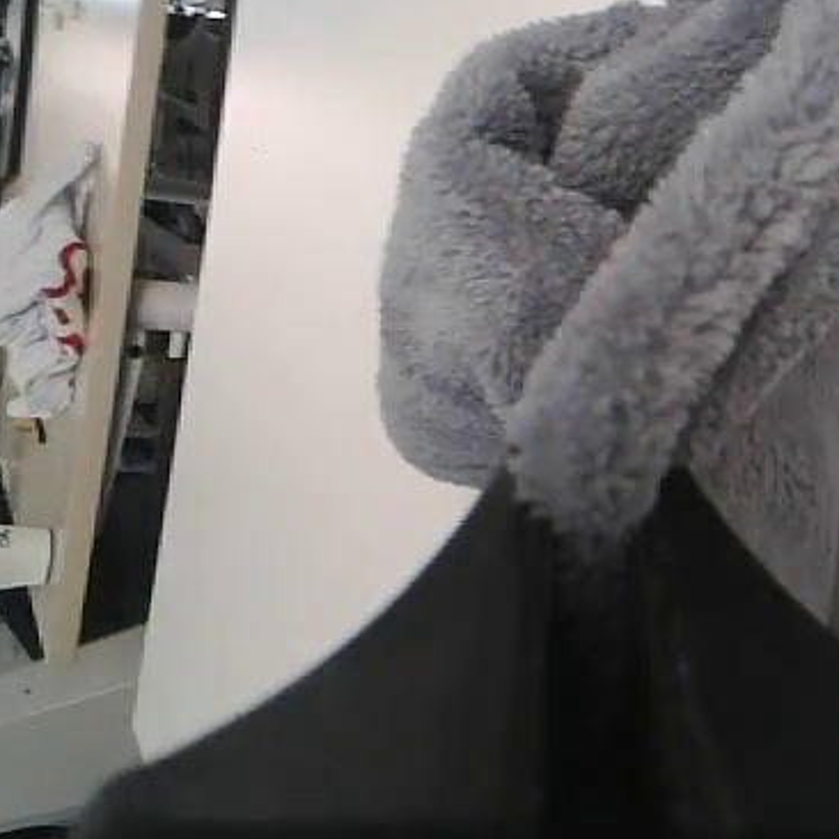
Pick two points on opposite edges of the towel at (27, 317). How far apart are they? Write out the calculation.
Actual size ≈ 24.9 cm
Endpoints: (20, 418), (39, 178)
Apparent size = sqrt((39 - 20)^2 + (418 - 178)^2) = 241 px
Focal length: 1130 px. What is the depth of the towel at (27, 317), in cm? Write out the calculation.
Depth = focal length * actual size / apparent size = 1130 * 24.9 / 241 = 116.8 cm
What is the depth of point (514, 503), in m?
0.10
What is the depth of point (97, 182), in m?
1.17
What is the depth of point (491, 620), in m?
0.08
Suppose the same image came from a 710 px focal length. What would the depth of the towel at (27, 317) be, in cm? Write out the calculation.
Depth = focal length * actual size / apparent size = 710 * 24.9 / 241 = 73.4 cm
